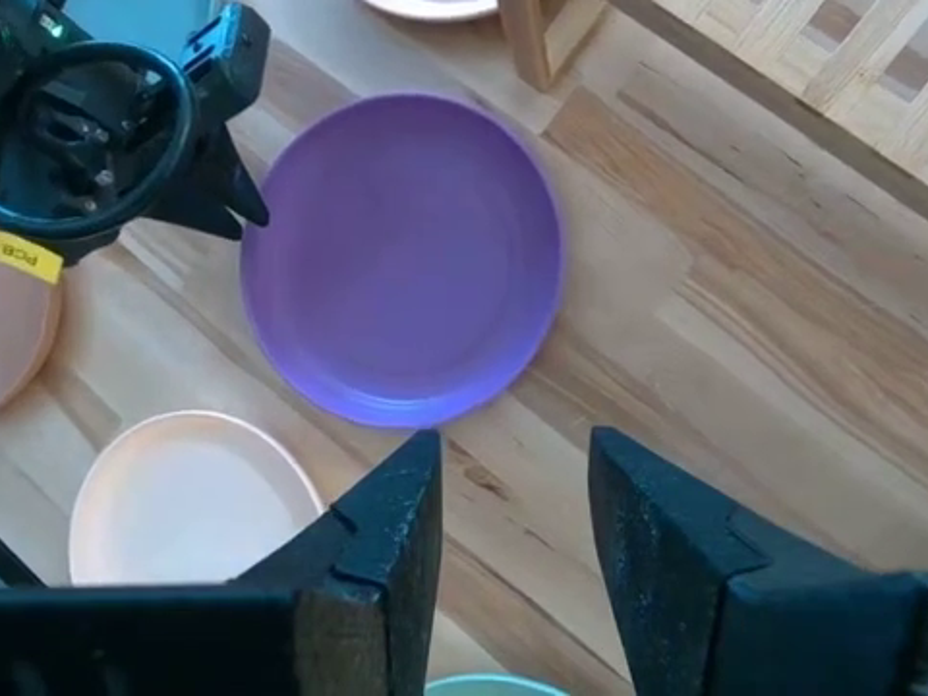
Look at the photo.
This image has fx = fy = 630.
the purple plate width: 19.6 cm
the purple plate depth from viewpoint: 39.3 cm
